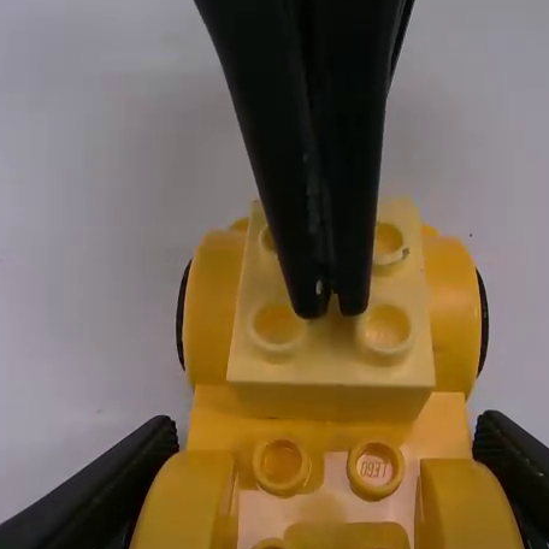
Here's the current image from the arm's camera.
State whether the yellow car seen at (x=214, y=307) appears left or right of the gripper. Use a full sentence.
With respect to the fingers, the yellow car seen at (x=214, y=307) is located on the left.
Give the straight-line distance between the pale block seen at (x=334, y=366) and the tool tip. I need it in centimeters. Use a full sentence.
The pale block seen at (x=334, y=366) sits 3 cm from the gripper's fingertips.
